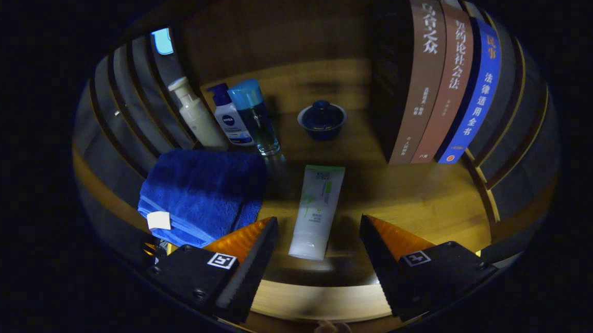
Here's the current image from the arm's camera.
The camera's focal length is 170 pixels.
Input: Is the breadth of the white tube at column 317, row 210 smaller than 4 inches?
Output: Yes.
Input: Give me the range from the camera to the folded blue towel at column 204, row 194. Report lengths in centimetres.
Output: 15 centimetres.
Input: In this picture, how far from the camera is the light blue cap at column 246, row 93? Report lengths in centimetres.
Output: 17 centimetres.
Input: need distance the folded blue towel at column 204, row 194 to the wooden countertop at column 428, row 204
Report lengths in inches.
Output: 11 inches.
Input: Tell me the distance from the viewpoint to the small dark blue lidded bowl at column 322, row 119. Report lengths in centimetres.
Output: 24 centimetres.
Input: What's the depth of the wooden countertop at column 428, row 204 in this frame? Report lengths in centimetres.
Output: 17 centimetres.
